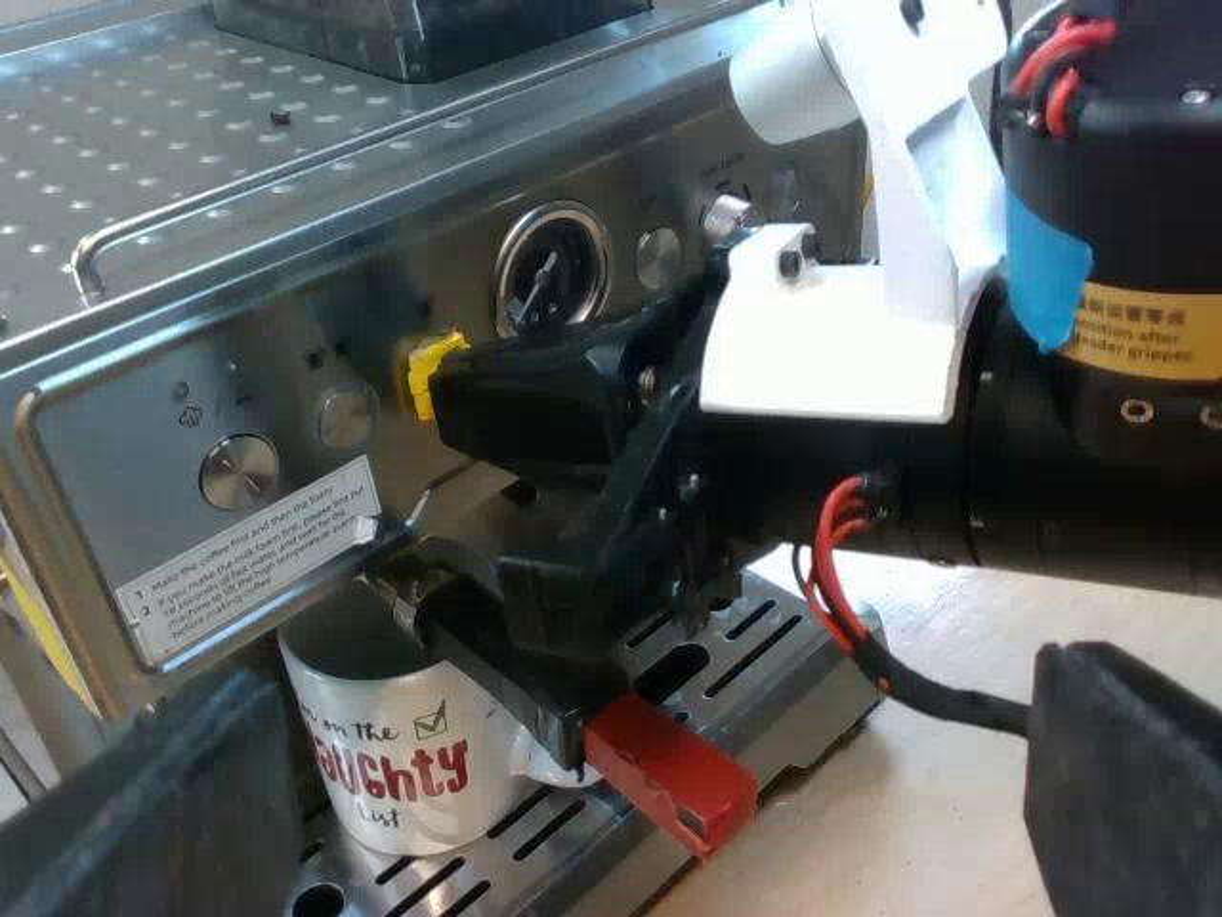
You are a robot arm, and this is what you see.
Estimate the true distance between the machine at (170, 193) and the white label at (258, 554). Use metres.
~0.093 m
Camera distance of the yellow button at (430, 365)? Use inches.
~11.9 in
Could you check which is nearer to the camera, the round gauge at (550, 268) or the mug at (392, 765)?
the round gauge
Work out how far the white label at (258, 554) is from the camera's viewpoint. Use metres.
~0.289 m
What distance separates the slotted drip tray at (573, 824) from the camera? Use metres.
~0.457 m
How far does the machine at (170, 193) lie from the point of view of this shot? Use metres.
~0.291 m
